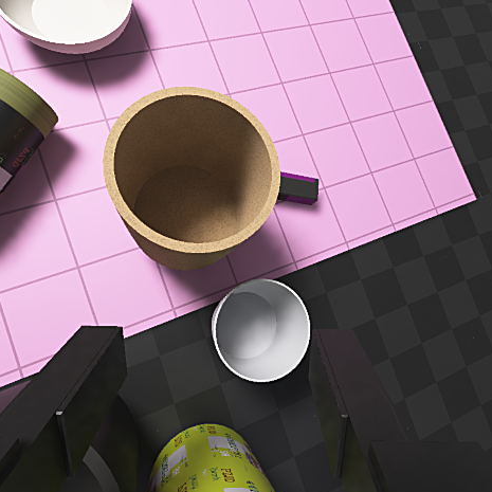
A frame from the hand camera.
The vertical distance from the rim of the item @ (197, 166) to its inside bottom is 8 centimetres.
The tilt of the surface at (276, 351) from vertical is 6 deg.
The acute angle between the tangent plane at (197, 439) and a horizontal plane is 90 deg.
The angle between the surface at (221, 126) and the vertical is 0 deg.
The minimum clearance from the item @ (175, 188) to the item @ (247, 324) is 2 centimetres.
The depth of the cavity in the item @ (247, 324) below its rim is 4 centimetres.
